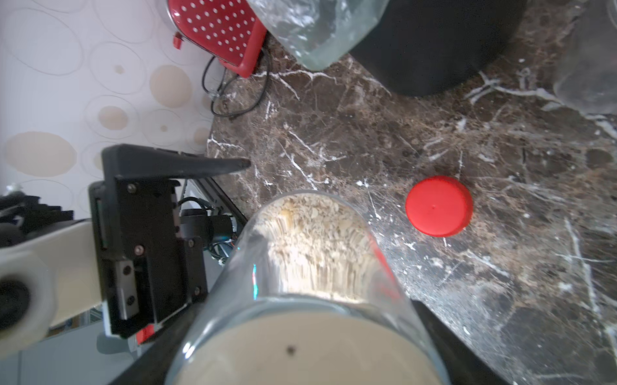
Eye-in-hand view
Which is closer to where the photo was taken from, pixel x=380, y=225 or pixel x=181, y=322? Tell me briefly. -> Looking at pixel x=380, y=225 and pixel x=181, y=322, what sits nearer the lens is pixel x=181, y=322.
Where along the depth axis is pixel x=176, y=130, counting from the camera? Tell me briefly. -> From the lens, pixel x=176, y=130 is about 65.5 centimeters away.
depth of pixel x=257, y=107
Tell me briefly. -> Pixel x=257, y=107 sits 51.3 centimeters from the camera.
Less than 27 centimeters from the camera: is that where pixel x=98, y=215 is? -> yes
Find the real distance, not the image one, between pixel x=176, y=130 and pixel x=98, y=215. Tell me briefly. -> The segment joining pixel x=176, y=130 and pixel x=98, y=215 has a length of 60.4 centimeters.
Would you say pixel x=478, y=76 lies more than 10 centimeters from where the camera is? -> yes
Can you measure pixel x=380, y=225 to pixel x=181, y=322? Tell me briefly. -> As the crow flies, pixel x=380, y=225 to pixel x=181, y=322 is 29.2 centimeters.
